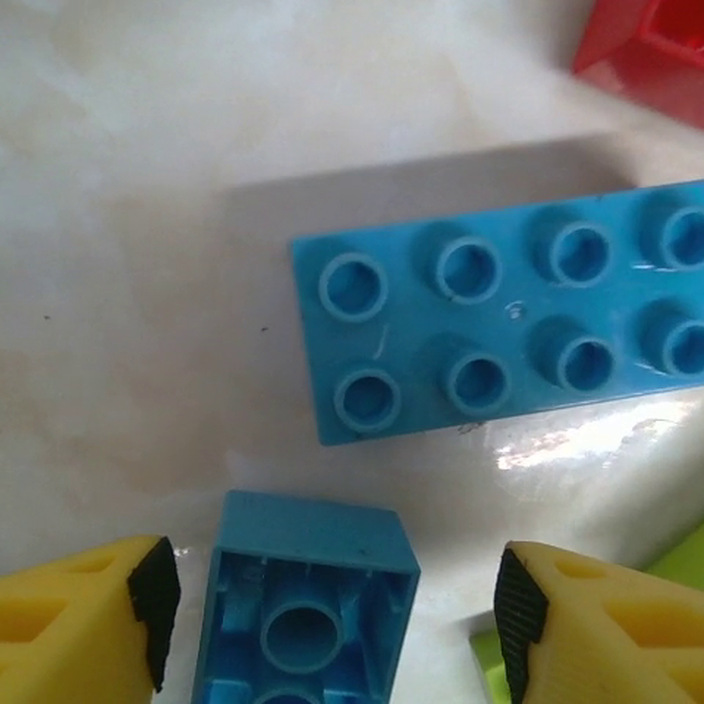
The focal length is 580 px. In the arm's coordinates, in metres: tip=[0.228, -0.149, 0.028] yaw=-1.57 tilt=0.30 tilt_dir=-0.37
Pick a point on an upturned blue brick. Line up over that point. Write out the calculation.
Upturned blue brick: at (307, 607)
Where the gripper would land: (335, 567)
Error right in the picture ~ -0.005 m
Error up in the picture ~ -0.004 m
Picture right, in the arm's axes = (cos(yaw), sin(yaw)) = (cos(-1.57), sin(-1.57)) = (0.001, -1.000)
Picture up, in the arm's axes = (-sin(yaw), cos(yaw)) = (1.000, 0.001)
Move = error right * picture right + error up * picture up = -0.005 * (0.001, -1.000) + (-0.004) * (1.000, 0.001) = (-0.004, 0.005) m
New position = tip + move = (0.228, -0.149) + (-0.004, 0.005) = (0.224, -0.144) m
Length of the move = sqrt((-0.004)**2 + 0.005**2) = 0.006 m
Lined up before moving (within 0.02 m)? 0.006 < 0.02, so yes
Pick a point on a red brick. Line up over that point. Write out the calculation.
Red brick: at (700, 66)
Where the gripper would land: (335, 567)
Error right in the picture ~ 0.048 m
Error up in the picture ~ 0.076 m
Picture right, in the arm's axes = (cos(yaw), sin(yaw)) = (cos(-1.57), sin(-1.57)) = (0.001, -1.000)
Picture up, in the arm's axes = (-sin(yaw), cos(yaw)) = (1.000, 0.001)
Move = error right * picture right + error up * picture up = 0.048 * (0.001, -1.000) + 0.076 * (1.000, 0.001) = (0.076, -0.048) m
New position = tip + move = (0.228, -0.149) + (0.076, -0.048) = (0.304, -0.197) m
Length of the move = sqrt(0.076**2 + (-0.048)**2) = 0.090 m
Lined up before moving (within 0.02 m)? 0.090 >= 0.02, so no
